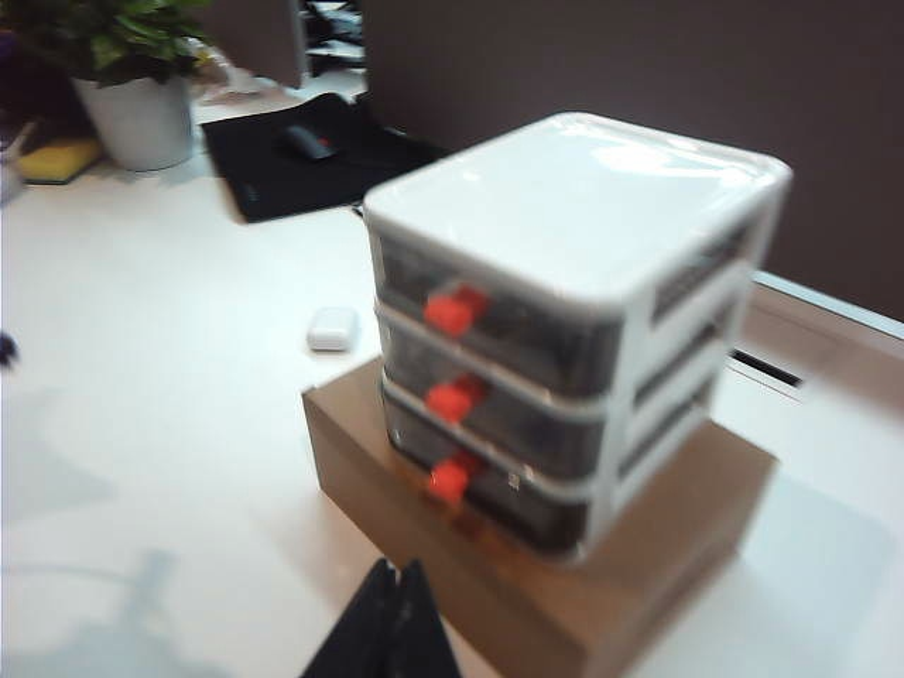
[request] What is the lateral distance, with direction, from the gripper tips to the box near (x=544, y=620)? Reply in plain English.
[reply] The off-center distance of the box near (x=544, y=620) from the gripper centerline is 1.8 inches to the right.
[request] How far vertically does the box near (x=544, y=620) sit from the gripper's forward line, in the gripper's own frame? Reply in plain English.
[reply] Seen from the wrist camera, the box near (x=544, y=620) sits off the gripper axis vertically, at 7.1 inches down.
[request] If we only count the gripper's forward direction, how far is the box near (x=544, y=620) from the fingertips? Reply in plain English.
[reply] The forward distance from the fingertips along the gripper's pointing direction to the box near (x=544, y=620) is 4.8 inches.
